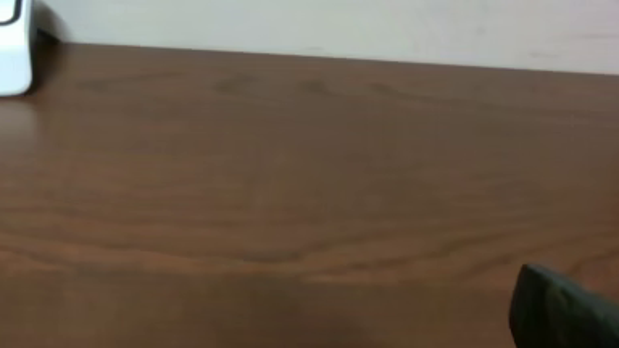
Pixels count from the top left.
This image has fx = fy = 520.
Which is closer to the camera if you compare the spot at pixel x=379, y=305 and the spot at pixel x=55, y=337?
=> the spot at pixel x=55, y=337
Given 50 centimetres, is the spot at pixel x=226, y=203 nearer the camera than that? True or false?
=> true
Give me the depth of the spot at pixel x=79, y=82. Round it. Don't use digits.
=> forty-nine centimetres
Estimate depth: the spot at pixel x=595, y=28. Round it. Don't use digits.
=> sixty-three centimetres
Is the spot at pixel x=498, y=198 out past 23 centimetres from the camera? True or false?
=> true
Would the spot at pixel x=211, y=219 be more than 70 centimetres from the camera in this shot? True or false?
=> false
Measure the spot at pixel x=379, y=305 to the spot at pixel x=211, y=219, straight line. Round it. Don't use digits.
=> twelve centimetres
